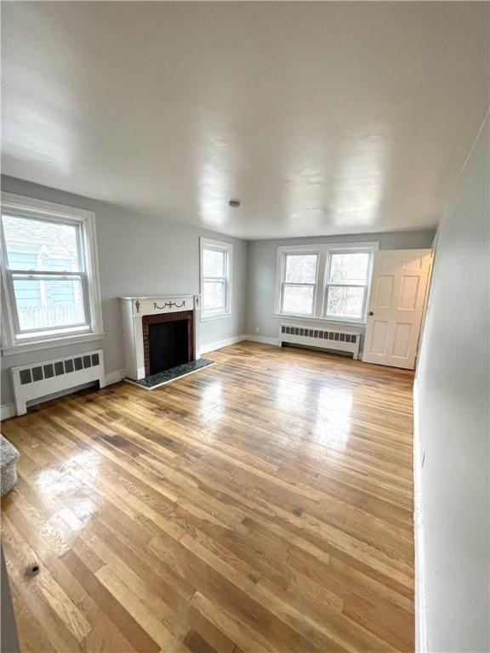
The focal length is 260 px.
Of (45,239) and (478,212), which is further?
(45,239)

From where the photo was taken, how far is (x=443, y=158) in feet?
5.76

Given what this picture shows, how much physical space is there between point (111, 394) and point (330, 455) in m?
2.63

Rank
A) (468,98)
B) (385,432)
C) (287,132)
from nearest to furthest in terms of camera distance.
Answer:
(468,98)
(287,132)
(385,432)

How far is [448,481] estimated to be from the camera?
3.43ft

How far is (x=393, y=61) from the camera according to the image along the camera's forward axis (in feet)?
3.25

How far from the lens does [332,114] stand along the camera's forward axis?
1.34 m

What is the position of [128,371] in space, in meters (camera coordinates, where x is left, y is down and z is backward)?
(1.69, 0.65, -3.72)

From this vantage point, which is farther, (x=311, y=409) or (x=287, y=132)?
(x=311, y=409)

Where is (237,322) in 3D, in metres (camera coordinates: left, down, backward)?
(0.17, -0.09, -6.04)

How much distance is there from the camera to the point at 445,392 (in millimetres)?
1368

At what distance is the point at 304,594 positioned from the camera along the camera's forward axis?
4.08ft

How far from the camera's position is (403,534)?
5.10ft

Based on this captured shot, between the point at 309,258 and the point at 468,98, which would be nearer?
the point at 468,98

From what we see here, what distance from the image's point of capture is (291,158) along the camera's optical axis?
1850 mm

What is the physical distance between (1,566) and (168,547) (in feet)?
3.42

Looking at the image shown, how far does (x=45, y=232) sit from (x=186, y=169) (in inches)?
73.5

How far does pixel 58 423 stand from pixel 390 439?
3.27m

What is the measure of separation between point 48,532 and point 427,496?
2204 mm

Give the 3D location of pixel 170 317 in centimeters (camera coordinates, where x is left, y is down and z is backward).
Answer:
(116, -14, -403)

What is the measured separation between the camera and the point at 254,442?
238cm

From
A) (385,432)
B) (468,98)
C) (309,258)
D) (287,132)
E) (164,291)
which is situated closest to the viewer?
(468,98)

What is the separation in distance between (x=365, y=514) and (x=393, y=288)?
3697 mm
